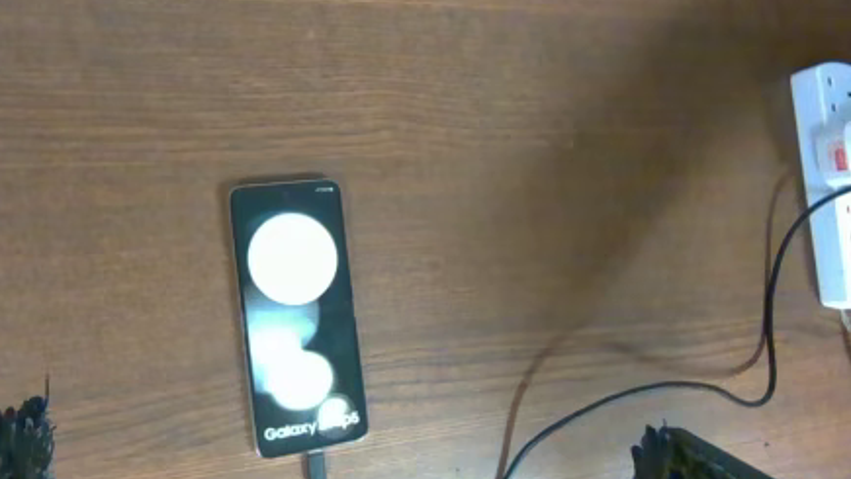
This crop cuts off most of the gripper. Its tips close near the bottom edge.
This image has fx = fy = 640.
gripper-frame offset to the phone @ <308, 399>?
2.8 cm left; 19.2 cm down; 23.4 cm forward

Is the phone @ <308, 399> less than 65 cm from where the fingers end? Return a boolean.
True

